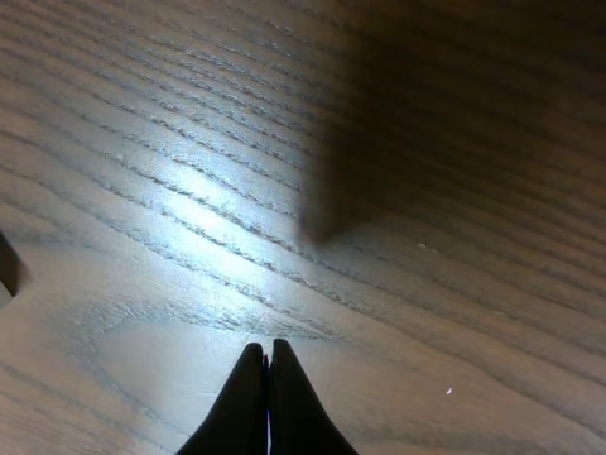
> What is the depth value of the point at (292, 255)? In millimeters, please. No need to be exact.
About 117 millimeters.
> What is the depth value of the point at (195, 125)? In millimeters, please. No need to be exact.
About 104 millimeters.
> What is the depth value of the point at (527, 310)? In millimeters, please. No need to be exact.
About 119 millimeters.
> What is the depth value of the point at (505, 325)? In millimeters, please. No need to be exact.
About 122 millimeters.
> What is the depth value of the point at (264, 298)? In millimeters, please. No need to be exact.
About 124 millimeters.
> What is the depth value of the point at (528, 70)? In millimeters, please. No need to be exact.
About 94 millimeters.
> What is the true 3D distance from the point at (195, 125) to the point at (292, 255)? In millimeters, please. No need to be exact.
About 45 millimeters.
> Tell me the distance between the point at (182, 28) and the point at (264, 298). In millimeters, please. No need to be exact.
About 77 millimeters.
